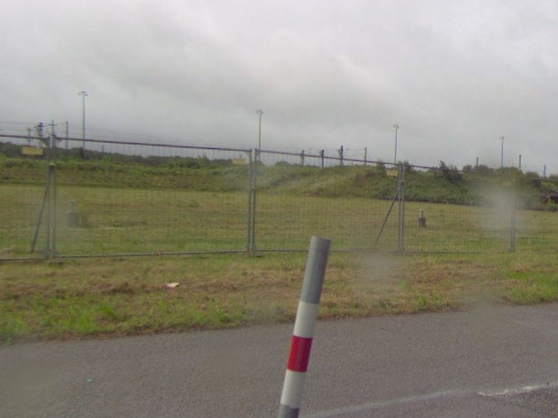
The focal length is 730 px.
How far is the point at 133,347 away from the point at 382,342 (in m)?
2.23

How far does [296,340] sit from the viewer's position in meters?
6.79

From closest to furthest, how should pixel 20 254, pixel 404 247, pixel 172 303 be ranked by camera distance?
pixel 172 303 < pixel 20 254 < pixel 404 247

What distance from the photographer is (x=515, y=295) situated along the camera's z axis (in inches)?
382

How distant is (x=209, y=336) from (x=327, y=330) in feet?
3.76

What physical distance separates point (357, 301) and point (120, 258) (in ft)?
17.4

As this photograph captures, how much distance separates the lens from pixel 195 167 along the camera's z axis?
530 inches

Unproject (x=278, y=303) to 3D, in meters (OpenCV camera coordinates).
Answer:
(0.01, 1.05, 8.51)

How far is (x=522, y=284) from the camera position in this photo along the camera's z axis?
35.2 feet

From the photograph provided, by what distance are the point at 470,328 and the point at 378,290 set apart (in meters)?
2.29

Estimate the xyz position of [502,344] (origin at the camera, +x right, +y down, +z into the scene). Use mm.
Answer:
(2189, 1281, 6883)

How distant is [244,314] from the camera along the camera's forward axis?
7.65 meters

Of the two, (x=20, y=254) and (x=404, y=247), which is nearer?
(x=20, y=254)

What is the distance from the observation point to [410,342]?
6853 millimetres

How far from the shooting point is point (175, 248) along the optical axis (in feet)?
47.6

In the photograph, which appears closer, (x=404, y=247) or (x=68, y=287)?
(x=68, y=287)

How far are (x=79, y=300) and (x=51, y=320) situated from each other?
1.01 meters

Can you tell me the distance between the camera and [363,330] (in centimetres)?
735

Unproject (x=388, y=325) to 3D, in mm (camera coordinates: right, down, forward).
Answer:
(1168, 1188, 7613)

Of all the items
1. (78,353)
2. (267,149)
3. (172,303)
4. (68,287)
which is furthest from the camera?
(267,149)

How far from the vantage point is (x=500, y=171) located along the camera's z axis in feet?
55.4

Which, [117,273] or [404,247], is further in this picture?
[404,247]

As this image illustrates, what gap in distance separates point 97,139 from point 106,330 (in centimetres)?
604
